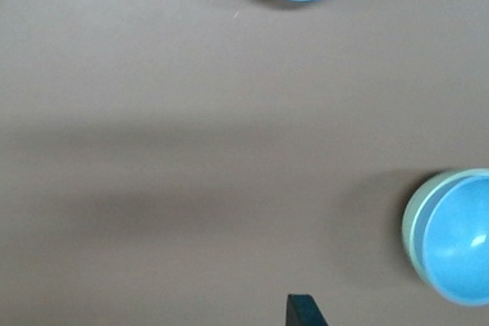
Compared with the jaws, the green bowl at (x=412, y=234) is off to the right.
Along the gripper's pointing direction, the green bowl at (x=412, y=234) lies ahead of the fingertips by 34cm.
